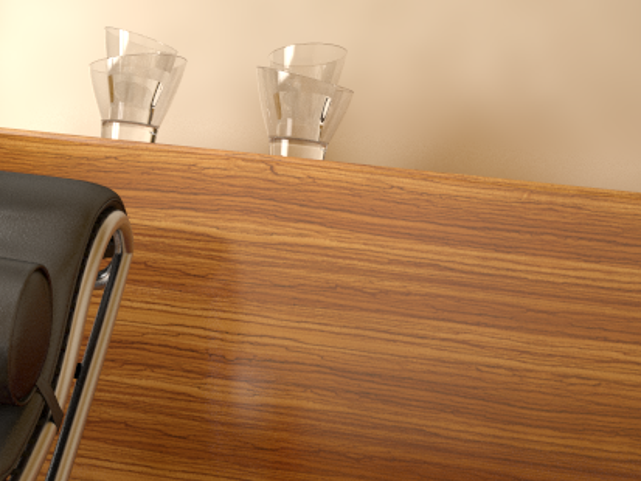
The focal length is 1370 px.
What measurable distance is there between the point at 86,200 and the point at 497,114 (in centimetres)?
111

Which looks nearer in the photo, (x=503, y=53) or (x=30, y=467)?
(x=30, y=467)

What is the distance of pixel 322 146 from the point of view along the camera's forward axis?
6.89 ft

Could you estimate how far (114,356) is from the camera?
6.43 feet

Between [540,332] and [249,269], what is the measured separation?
407 mm

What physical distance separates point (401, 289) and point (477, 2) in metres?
0.68

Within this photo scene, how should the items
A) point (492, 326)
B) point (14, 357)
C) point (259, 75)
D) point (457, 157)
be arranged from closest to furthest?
1. point (14, 357)
2. point (492, 326)
3. point (259, 75)
4. point (457, 157)

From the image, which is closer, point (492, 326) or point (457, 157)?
point (492, 326)

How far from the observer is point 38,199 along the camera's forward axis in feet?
4.64

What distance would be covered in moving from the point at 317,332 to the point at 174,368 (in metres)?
0.21

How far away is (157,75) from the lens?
2091mm

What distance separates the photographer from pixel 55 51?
96.3 inches

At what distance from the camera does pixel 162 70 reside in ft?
6.87

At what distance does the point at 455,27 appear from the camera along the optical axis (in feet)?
7.86

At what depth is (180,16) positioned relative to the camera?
243 centimetres

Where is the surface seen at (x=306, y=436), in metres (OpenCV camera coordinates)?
(-0.02, 0.27, 1.93)

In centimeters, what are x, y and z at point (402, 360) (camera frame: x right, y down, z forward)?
(11, 16, 193)

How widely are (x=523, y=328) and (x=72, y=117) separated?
95 centimetres

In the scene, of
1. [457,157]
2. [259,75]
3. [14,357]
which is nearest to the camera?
[14,357]

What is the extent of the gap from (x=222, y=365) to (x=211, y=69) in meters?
0.67

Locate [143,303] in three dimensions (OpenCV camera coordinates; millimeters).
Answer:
(-252, 89, 1961)

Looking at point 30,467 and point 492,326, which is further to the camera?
point 492,326

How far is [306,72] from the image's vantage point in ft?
6.81
